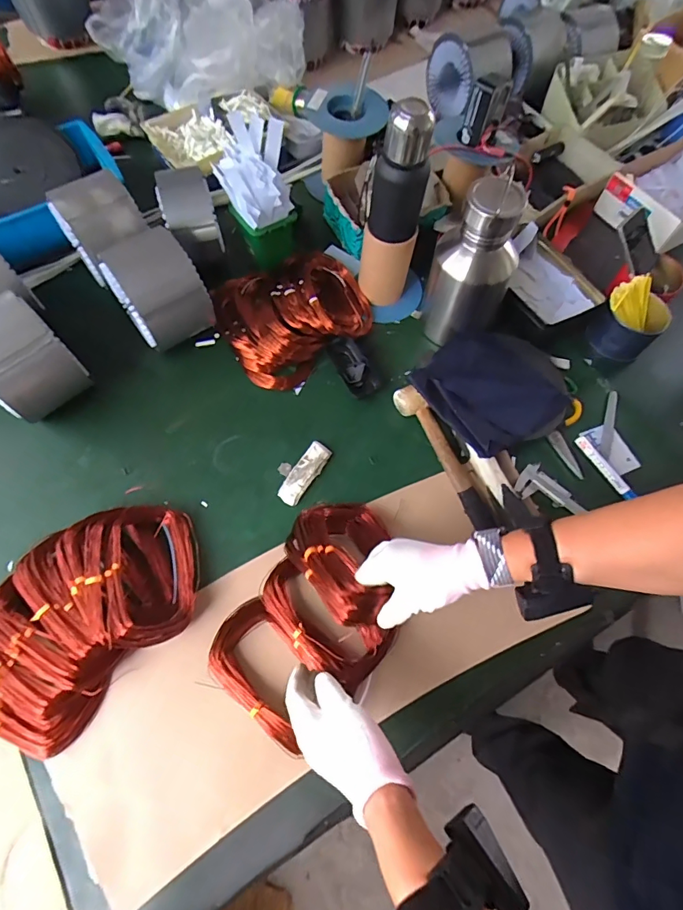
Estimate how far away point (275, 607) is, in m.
0.464
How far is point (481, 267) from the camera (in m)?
0.621
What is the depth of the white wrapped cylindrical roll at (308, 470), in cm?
65.3
